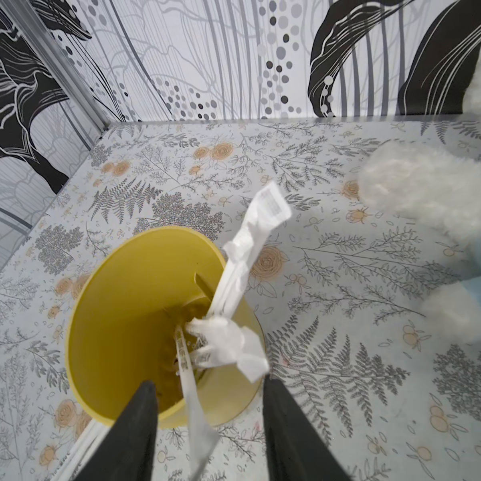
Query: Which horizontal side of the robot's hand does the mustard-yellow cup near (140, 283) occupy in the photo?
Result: Left
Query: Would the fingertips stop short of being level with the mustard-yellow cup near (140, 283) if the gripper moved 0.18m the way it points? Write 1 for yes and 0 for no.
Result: 0
